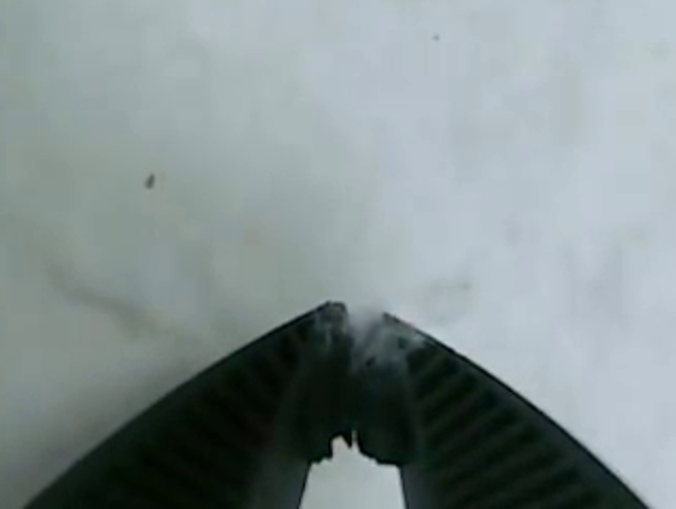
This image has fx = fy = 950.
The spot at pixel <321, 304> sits 6in from the camera.
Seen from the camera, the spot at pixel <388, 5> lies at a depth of 6in.
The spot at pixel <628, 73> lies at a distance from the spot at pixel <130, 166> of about 3in.
